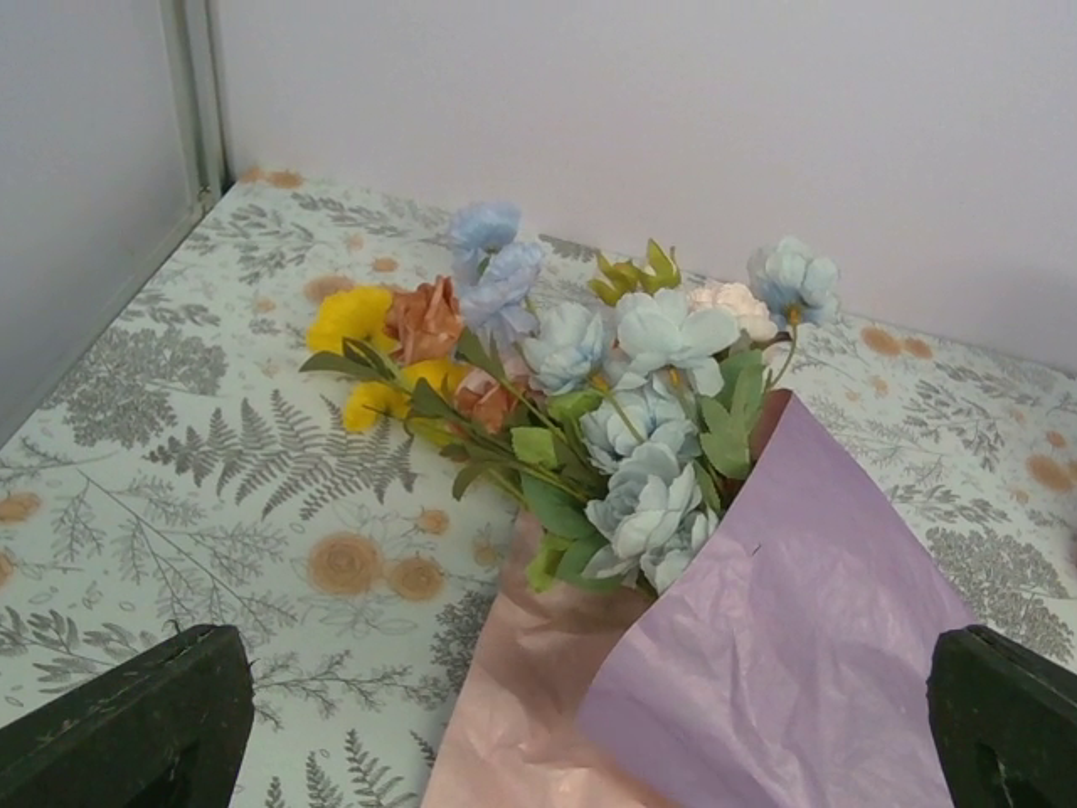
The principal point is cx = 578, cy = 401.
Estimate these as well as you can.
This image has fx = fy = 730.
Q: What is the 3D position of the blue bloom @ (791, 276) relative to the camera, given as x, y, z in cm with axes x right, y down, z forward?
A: 13.0, -7.6, 44.5
